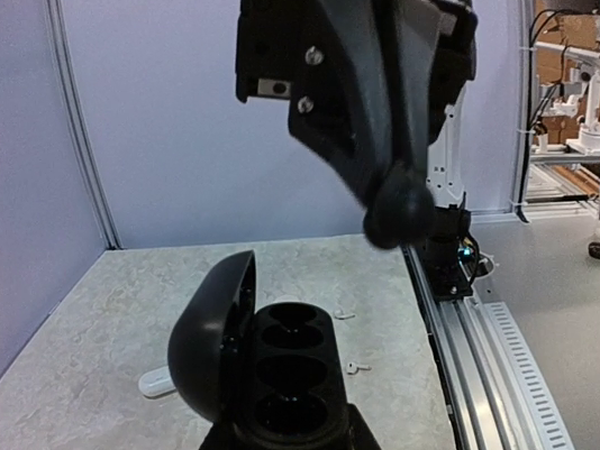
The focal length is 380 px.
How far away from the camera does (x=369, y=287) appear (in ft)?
2.132

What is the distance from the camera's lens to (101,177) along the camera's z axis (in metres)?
0.876

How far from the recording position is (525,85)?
687mm

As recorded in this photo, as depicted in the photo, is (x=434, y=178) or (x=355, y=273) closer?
(x=434, y=178)

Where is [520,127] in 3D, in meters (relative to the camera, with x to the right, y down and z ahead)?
(0.489, -0.215, 0.733)

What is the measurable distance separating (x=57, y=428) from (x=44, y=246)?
0.420m

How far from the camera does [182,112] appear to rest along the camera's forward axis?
79.0 centimetres

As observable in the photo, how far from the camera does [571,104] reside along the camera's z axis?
103.9 cm

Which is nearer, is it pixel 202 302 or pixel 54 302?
pixel 202 302

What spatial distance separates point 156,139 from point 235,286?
32.42 inches

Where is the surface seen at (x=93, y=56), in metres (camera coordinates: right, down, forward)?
(-0.472, -0.389, 0.735)

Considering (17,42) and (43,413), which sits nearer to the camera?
(43,413)

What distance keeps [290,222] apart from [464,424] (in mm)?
603

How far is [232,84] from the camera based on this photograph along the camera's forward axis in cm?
75.6

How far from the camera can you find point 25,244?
0.627 meters

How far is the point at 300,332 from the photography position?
10.0 centimetres

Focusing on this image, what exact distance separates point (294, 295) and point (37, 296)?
0.527 metres

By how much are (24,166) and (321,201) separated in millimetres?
654

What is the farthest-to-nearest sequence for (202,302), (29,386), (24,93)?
(24,93), (29,386), (202,302)

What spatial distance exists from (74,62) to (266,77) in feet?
2.762

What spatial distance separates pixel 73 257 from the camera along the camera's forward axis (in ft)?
2.572

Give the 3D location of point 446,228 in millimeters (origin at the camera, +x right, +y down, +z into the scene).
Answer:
(237, 5, 588)

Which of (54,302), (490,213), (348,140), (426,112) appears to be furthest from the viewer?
(490,213)
